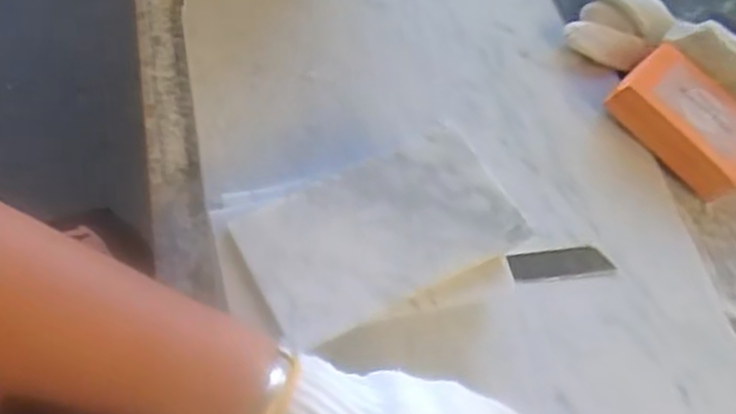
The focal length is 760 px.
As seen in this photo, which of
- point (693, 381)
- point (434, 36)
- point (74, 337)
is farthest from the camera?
point (434, 36)

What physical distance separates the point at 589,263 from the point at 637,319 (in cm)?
4.1

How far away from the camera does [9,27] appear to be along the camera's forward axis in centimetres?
122.1

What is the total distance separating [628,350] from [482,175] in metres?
0.141

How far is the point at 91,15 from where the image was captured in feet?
4.160

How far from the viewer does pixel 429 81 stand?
54.5 centimetres

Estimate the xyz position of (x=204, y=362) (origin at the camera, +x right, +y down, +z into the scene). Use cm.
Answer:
(-6.9, 6.5, 31.9)

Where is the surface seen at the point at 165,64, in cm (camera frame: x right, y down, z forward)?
(-14.0, -9.9, 50.6)

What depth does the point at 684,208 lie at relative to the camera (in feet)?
1.819

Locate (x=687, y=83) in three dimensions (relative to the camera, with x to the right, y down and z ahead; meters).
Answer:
(0.206, -0.085, 0.550)

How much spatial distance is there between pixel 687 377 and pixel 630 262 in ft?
0.231

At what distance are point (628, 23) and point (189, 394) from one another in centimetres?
42.3

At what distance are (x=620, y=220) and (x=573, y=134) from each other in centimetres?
6.6

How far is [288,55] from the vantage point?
1.715 ft

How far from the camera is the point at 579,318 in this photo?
50.0cm

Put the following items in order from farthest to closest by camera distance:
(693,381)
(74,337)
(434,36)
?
(434,36), (693,381), (74,337)

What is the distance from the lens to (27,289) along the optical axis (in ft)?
0.921

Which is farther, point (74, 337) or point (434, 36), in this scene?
point (434, 36)

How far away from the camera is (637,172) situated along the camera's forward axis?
1.800ft

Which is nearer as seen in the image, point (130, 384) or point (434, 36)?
point (130, 384)

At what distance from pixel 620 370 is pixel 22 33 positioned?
1.117 metres

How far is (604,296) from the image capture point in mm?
507
